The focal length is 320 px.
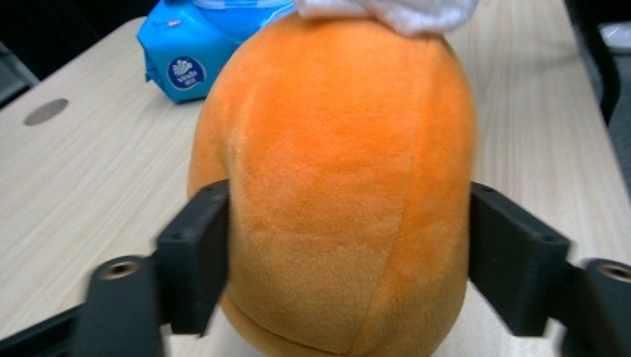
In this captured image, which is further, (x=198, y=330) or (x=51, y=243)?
(x=51, y=243)

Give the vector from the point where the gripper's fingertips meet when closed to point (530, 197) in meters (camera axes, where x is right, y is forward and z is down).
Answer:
(0.106, 0.059, 0.002)

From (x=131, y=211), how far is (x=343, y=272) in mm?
211

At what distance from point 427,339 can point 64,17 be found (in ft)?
5.737

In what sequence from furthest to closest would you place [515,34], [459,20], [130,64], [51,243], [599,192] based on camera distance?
1. [130,64]
2. [515,34]
3. [51,243]
4. [599,192]
5. [459,20]

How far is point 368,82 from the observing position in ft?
0.251

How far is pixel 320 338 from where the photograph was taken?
0.227 ft

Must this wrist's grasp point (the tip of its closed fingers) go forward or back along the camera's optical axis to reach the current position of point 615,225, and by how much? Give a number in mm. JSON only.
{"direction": "forward", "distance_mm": 41}

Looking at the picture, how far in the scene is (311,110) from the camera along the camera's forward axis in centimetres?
7.5

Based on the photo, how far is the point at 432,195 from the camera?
0.226 feet

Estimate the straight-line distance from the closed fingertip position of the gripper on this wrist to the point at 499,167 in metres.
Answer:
0.126

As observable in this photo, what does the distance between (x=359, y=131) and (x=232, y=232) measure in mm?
40

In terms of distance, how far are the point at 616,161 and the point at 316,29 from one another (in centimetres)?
19.2

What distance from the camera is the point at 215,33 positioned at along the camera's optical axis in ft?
0.865

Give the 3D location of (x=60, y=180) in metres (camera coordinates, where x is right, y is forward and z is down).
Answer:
(-0.217, 0.272, 0.002)

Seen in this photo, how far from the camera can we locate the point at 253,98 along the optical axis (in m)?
0.081

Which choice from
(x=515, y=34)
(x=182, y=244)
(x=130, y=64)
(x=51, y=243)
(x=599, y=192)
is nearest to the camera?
(x=182, y=244)

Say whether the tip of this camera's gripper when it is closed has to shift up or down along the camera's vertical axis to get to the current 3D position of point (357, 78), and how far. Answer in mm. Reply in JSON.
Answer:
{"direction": "up", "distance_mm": 31}

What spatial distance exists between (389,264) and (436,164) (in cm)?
2.4

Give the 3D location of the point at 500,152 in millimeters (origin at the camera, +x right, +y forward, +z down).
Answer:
(113, 197, -16)

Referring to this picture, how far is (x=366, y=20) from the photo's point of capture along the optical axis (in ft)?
0.305

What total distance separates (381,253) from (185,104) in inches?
11.60

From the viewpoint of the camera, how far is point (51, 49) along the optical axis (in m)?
1.483

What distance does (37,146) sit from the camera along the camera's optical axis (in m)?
0.318

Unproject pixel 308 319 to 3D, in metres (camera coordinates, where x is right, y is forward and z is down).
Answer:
(-0.001, 0.069, 0.030)

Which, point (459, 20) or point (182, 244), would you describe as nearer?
point (182, 244)
